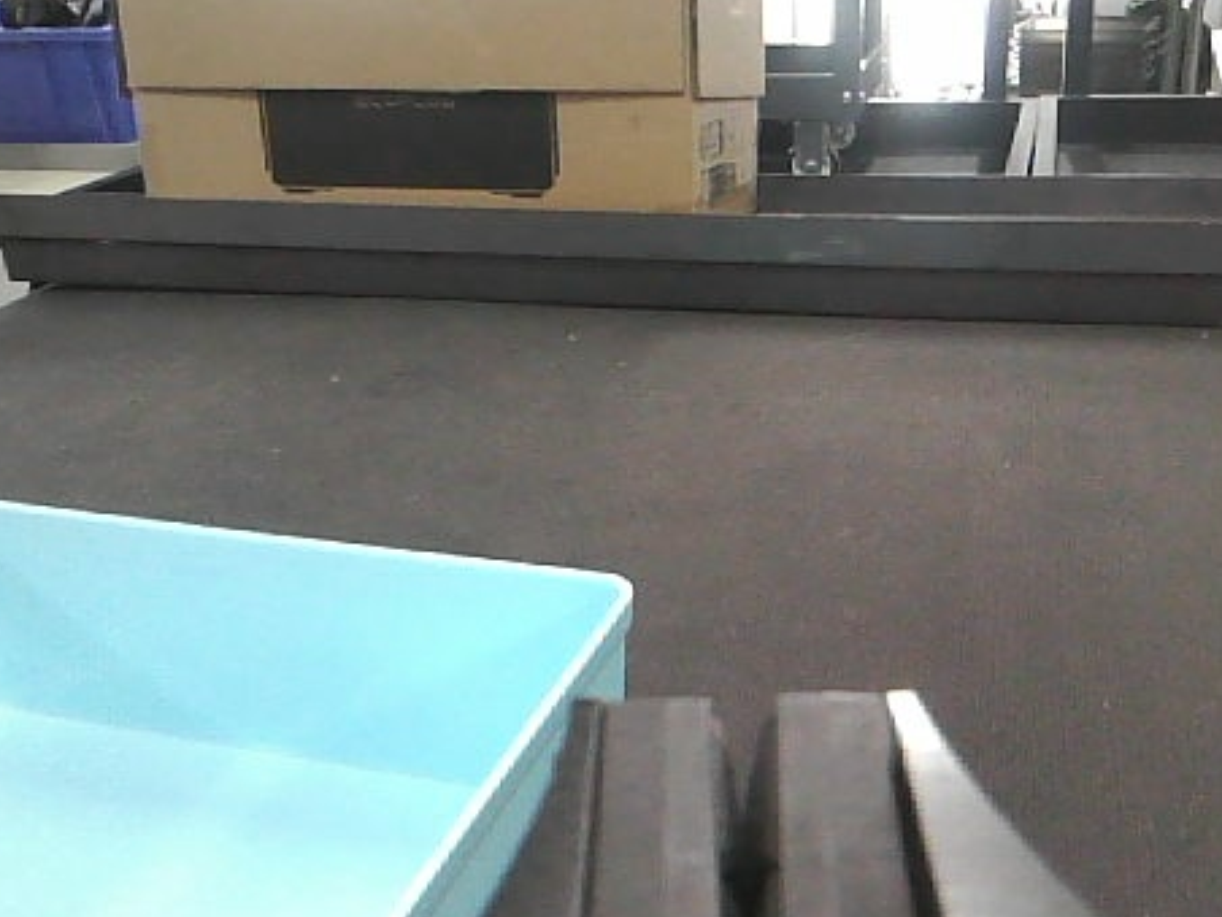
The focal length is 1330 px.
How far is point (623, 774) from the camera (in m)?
0.102
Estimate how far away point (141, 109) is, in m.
1.126
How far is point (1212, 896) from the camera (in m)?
0.464
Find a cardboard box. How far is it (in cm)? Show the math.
Position in the image: (528, 60)
Opposite edges: (128, 58), (763, 58)
Apparent span = 763 − 128 = 635 px
Actual span ≈ 52.5 cm
Depth = focal length × actual span ÷ apparent span = 1330 × 52.5 ÷ 635 = 110.0 cm
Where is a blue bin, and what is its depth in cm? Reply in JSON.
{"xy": [209, 780], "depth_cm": 54.2}
